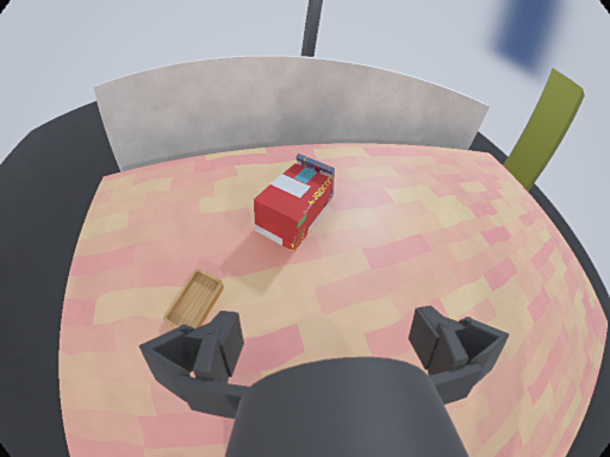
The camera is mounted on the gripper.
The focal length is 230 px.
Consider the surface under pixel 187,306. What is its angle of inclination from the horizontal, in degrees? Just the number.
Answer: 1
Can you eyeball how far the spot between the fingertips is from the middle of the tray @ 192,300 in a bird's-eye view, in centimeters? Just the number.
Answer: 12.5
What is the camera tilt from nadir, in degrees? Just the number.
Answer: 41
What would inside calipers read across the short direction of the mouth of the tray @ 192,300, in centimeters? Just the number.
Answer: 3.0
